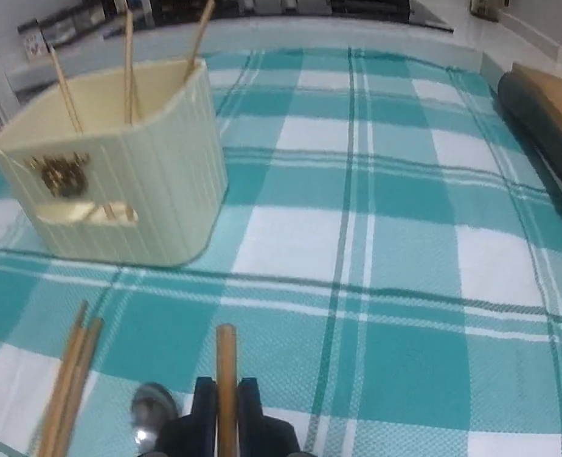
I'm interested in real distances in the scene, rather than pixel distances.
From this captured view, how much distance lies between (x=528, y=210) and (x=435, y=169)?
4.25 inches

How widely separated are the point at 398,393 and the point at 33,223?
30.2 cm

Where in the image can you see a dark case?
(539, 128)

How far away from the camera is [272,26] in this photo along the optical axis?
604 millimetres

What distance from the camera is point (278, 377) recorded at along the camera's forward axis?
0.213 meters

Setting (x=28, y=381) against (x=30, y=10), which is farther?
(x=30, y=10)

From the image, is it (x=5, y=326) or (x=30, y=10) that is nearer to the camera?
(x=5, y=326)

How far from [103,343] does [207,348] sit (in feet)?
0.254

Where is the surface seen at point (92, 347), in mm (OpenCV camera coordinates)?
(-131, 81, 226)

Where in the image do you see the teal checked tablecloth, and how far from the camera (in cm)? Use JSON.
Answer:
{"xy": [413, 294], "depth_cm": 25.5}

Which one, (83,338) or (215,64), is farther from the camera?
(215,64)

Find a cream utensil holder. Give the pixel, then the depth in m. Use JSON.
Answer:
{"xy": [121, 178], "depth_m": 0.219}

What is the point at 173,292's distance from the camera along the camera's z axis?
0.263m

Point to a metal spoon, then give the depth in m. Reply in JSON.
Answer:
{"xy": [151, 409], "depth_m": 0.177}

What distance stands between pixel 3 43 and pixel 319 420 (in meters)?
0.997

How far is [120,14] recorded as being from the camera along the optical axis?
971mm

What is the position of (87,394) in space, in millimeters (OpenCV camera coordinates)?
(-125, 106, 202)

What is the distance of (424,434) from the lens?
0.182m

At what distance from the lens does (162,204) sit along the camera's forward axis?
9.36 inches

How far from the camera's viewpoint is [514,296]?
0.248 meters

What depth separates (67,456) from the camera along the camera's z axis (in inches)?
6.67
